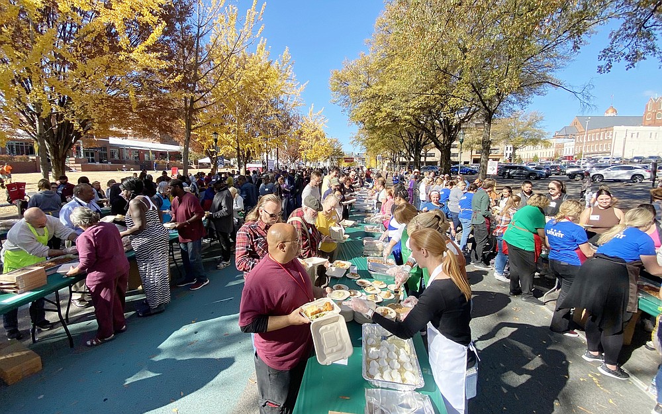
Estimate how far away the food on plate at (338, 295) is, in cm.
303.7
